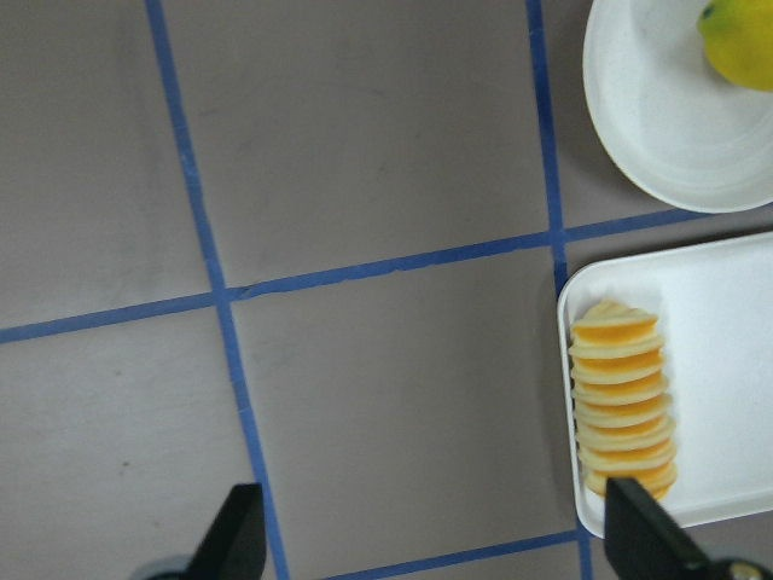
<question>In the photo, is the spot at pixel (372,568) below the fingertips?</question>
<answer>Yes.</answer>
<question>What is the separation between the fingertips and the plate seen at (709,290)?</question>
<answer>The gap is 33.8 cm.</answer>
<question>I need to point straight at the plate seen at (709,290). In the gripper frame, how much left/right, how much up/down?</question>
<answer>Move the gripper 22.1 cm to the right and 2.9 cm up.</answer>
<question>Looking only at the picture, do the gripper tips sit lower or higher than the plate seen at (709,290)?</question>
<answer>In the picture, the gripper tips appear lower than the plate seen at (709,290).</answer>
